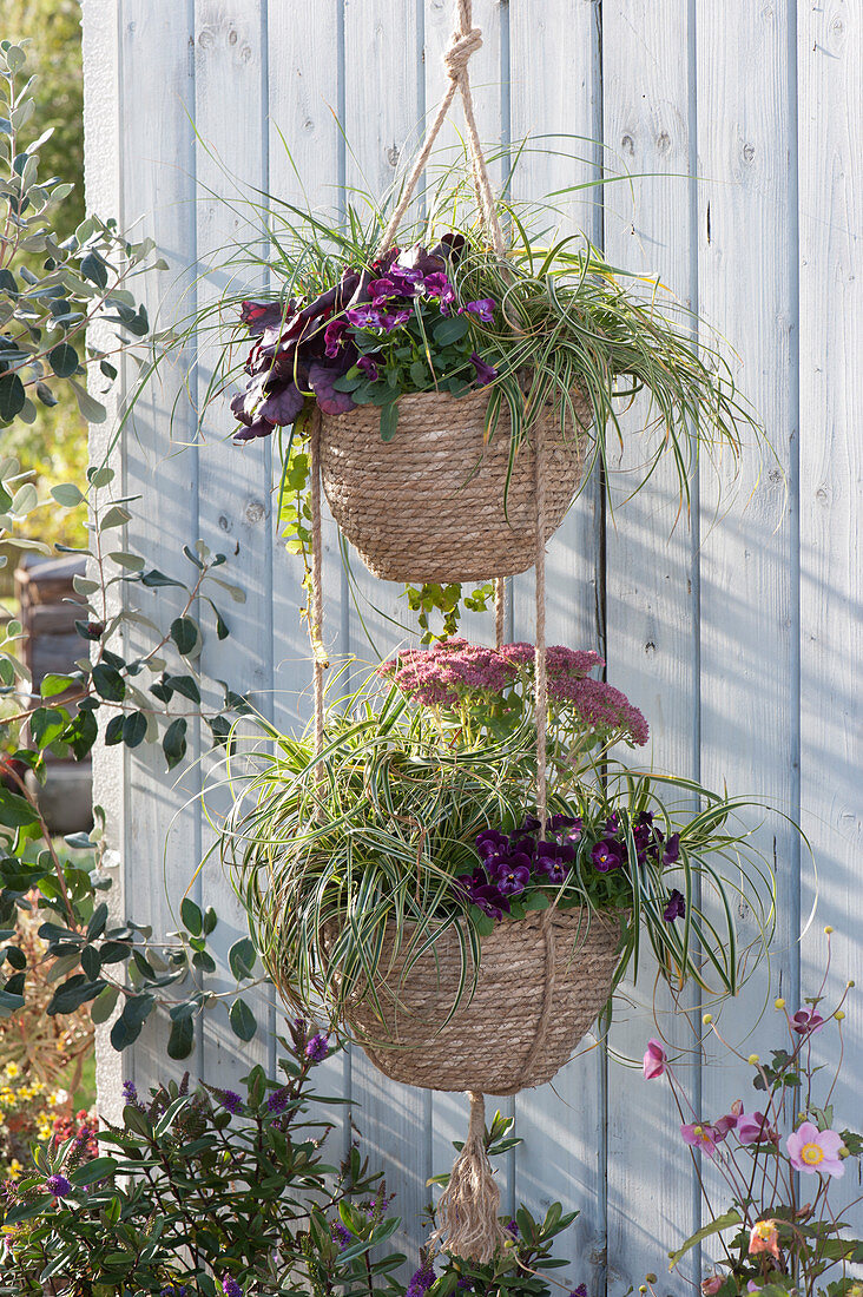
How long is the sedum flower cluster at pixel 512,692 in reality in metres? A rough figure will do. Leave out the unit. -> 0.3
Find the distance between the woven jute basket at pixel 500,1011 and the tassel of rope at pixel 472,1197. Report lengths in metres. A rough figure will do. Leave out the unit. -> 0.2
Which is the longer object end to end, the tassel of rope at pixel 472,1197 or the woven jute basket at pixel 500,1011? -> woven jute basket
